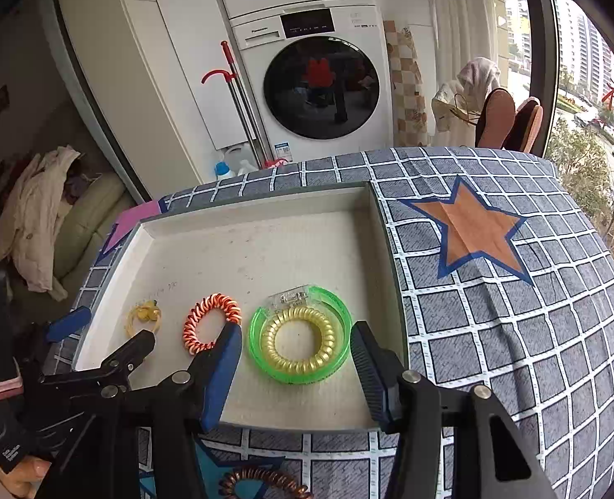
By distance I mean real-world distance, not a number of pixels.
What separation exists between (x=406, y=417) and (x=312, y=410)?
10.2 centimetres

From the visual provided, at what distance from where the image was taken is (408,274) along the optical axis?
0.661 ft

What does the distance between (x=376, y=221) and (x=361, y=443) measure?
176 millimetres

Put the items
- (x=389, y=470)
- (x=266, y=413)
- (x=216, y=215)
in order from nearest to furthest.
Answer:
1. (x=389, y=470)
2. (x=266, y=413)
3. (x=216, y=215)

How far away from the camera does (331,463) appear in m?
0.117

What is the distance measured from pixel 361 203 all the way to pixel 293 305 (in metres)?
0.127

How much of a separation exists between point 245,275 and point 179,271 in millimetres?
82

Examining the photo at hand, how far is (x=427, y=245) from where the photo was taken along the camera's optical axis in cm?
21.6

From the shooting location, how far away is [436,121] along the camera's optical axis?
76.3cm

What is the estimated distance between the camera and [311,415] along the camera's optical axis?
0.463ft

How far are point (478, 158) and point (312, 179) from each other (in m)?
0.248

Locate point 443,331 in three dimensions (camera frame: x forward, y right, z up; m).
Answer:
(0.162, 0.102, -0.059)

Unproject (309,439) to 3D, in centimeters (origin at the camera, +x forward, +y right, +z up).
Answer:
(13.1, 0.3, -12.2)

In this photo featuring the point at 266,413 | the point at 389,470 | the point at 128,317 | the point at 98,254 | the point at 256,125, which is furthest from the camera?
the point at 256,125

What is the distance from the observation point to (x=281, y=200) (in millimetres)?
257

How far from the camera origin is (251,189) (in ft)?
1.068

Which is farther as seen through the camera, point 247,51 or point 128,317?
point 247,51

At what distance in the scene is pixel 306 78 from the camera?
88.7cm

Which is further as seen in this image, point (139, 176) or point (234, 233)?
point (139, 176)

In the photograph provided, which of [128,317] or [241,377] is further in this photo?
[128,317]

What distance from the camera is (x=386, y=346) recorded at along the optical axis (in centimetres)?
16.1

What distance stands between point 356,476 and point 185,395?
0.410ft

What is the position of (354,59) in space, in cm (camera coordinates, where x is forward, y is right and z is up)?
(82.8, 20.7, 78.8)
